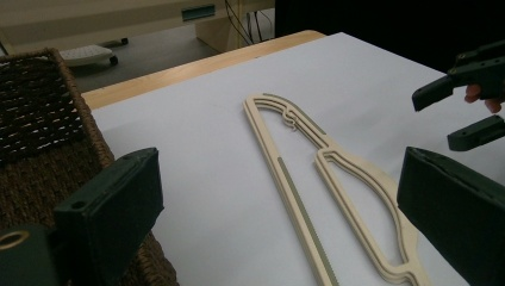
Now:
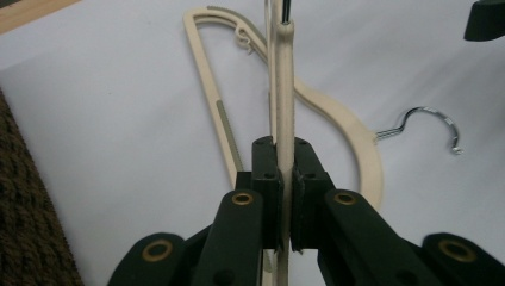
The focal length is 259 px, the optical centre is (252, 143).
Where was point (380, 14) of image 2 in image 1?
[388, 109]
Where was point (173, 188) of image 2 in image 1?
[247, 226]
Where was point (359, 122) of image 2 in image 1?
[387, 182]
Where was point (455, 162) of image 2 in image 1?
hidden
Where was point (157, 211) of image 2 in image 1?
[236, 244]
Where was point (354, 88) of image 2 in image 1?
[378, 159]
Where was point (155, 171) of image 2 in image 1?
[230, 212]
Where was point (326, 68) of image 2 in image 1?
[355, 143]
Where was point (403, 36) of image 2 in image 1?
[407, 124]
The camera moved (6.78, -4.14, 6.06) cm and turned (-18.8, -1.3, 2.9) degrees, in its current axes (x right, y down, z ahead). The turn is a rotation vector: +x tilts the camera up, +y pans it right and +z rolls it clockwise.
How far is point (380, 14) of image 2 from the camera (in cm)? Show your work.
Same point in image 1: (388, 109)
Lens distortion: small
Without the rotation = (388, 109) rotated by (18.8, 1.3, -2.9) degrees = (407, 6)
Disparity in x = 407 - 380 = 27 px
Pixels from centre = 407 - 252 = 155 px
Depth = (focal length * move right - pixels from centre * move ahead) / disparity = (259 * 6.78 - 155 * 6.06) / 27 = (1756.02 - 939.3) / 27 = 816.72 / 27 = 30.2 cm
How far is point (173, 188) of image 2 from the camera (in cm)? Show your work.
Same point in image 1: (247, 226)
Lens distortion: small
Without the rotation = (247, 226) rotated by (18.8, 1.3, -2.9) degrees = (255, 138)
Disparity in x = 255 - 173 = 82 px
Pixels from centre = 255 - 252 = 3 px
Depth = (focal length * move right - pixels from centre * move ahead) / disparity = (259 * 6.78 - 3 * 6.06) / 82 = (1756.02 - 18.18) / 82 = 1737.84 / 82 = 21.2 cm
